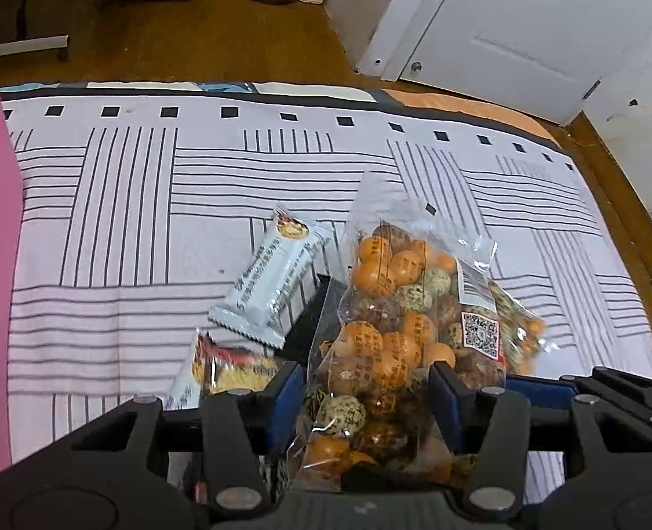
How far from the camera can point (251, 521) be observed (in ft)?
0.176

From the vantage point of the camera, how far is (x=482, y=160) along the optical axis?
434 mm

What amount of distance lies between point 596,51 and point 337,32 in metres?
0.951

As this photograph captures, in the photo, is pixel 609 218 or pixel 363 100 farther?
pixel 609 218

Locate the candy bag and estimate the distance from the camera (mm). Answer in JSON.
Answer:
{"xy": [404, 332], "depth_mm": 173}

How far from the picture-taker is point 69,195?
0.919ft

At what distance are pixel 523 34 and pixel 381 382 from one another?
1.416 metres

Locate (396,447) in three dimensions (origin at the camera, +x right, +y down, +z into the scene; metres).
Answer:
(0.023, 0.062, 0.137)

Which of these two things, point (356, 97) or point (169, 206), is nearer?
point (169, 206)

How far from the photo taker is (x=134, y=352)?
0.785 feet

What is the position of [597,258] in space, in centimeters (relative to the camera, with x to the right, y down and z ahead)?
(29.9, -0.8, 41.2)

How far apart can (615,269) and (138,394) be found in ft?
1.586

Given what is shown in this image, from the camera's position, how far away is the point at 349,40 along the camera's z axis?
50.54 inches

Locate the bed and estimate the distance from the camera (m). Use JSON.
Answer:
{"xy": [125, 285], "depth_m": 0.259}

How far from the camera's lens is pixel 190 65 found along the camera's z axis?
3.451ft

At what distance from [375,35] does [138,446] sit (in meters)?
1.296

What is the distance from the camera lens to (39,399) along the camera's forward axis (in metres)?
0.206

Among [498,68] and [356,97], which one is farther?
[498,68]

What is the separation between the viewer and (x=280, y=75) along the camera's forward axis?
3.740 feet
